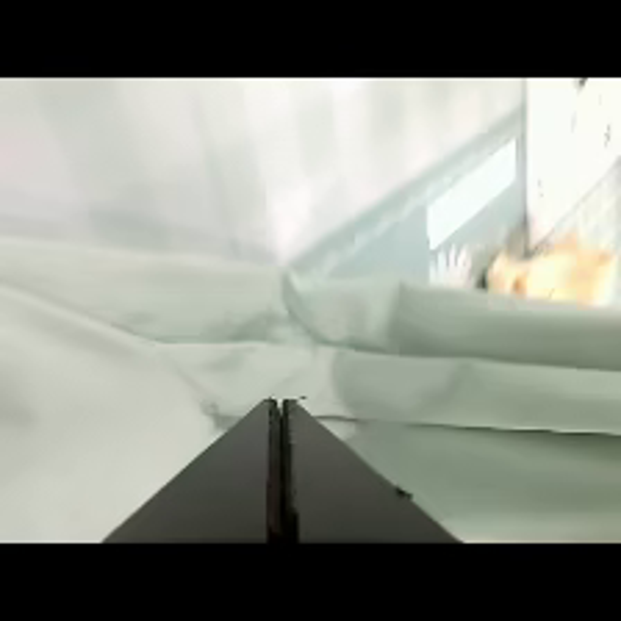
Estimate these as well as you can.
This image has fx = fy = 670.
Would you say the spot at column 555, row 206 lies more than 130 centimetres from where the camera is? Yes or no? no
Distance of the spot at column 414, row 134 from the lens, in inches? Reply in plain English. In camera coordinates, the spot at column 414, row 134 has a depth of 19.6 inches.
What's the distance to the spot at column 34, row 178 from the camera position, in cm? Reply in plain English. The estimated depth of the spot at column 34, row 178 from the camera is 27.9 centimetres.
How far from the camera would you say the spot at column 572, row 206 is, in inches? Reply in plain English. The spot at column 572, row 206 sits 31.0 inches from the camera.
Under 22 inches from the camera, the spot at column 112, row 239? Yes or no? yes
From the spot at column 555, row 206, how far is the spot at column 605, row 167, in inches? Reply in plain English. The distance of the spot at column 555, row 206 from the spot at column 605, row 167 is about 6.7 inches.
